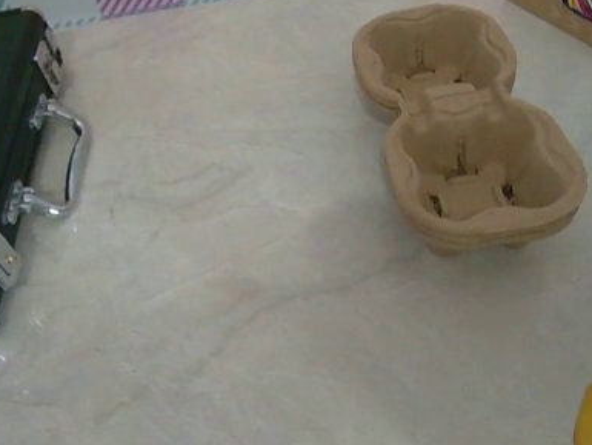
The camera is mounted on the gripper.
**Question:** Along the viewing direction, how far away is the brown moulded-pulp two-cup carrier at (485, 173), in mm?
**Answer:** 397 millimeters

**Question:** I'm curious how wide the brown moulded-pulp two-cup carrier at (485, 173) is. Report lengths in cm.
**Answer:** 9.8 centimeters

